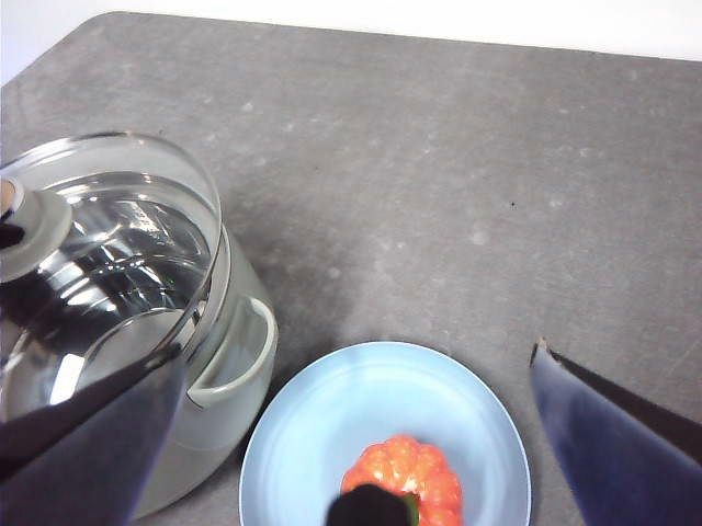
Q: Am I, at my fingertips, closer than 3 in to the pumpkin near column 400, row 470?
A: no
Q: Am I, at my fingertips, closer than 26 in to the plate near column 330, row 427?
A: yes
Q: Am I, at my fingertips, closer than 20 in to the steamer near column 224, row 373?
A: yes
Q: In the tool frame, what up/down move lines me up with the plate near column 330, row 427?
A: down 7.5 in
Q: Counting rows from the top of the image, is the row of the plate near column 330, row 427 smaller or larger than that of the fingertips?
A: larger
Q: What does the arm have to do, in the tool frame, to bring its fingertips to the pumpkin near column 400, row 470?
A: right 1.0 in; down 6.4 in; forward 5.0 in
